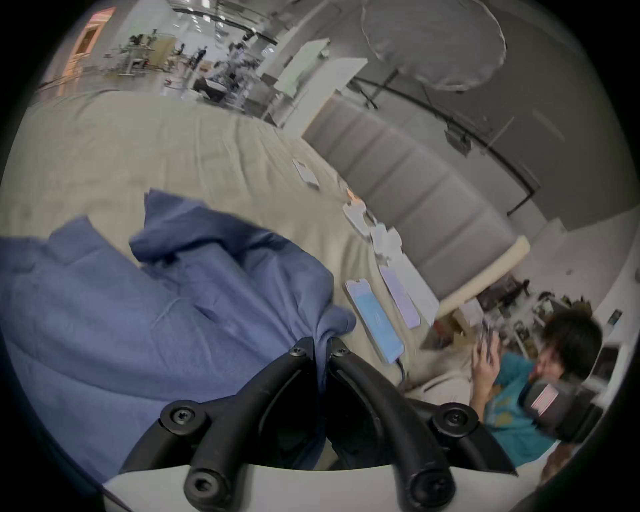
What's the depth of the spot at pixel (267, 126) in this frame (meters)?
0.756 meters
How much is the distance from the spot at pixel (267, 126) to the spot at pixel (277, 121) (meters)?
3.081 meters
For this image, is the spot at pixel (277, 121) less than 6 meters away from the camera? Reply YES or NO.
YES
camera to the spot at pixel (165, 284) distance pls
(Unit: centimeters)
12.4 centimeters
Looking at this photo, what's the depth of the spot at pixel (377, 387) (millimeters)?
60 millimeters
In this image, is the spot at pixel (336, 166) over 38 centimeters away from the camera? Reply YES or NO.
YES
